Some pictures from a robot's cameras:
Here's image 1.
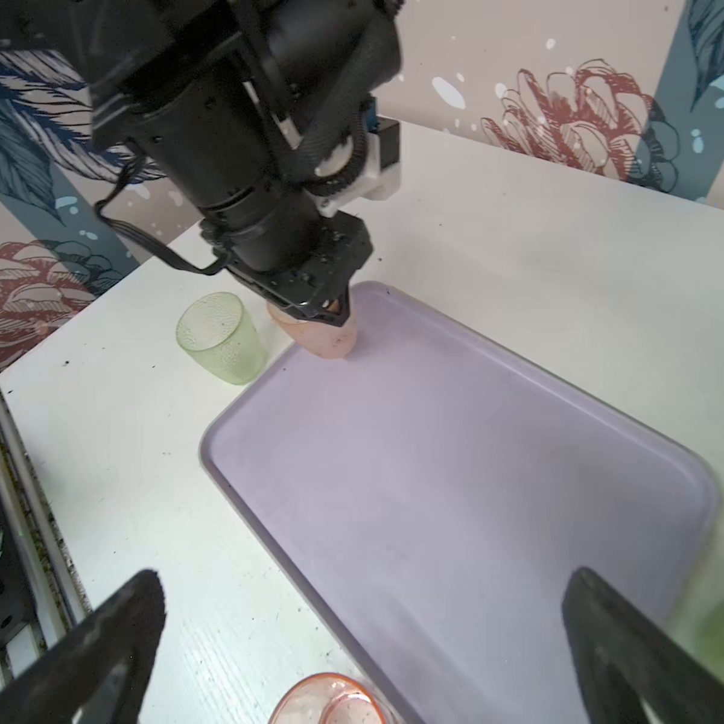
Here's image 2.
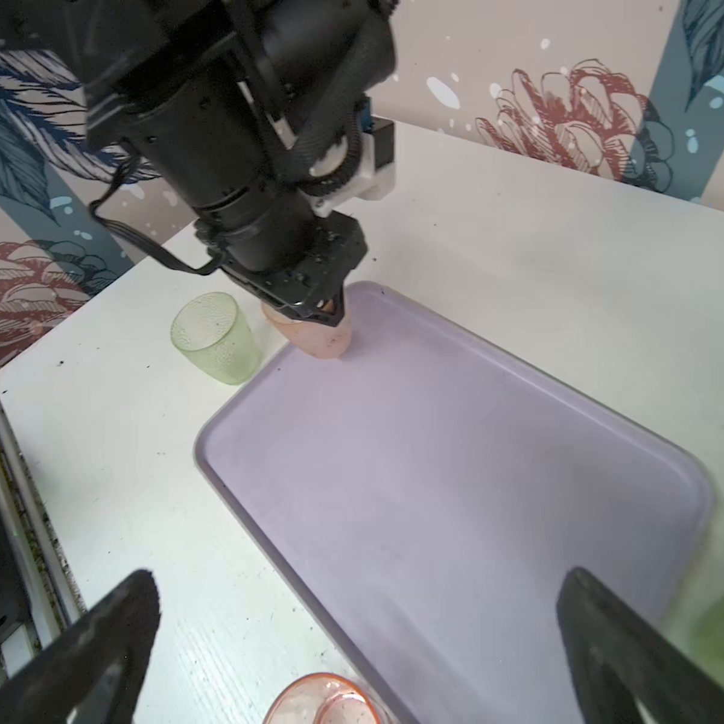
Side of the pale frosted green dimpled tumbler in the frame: left.
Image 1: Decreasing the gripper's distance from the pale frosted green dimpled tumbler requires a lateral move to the left.
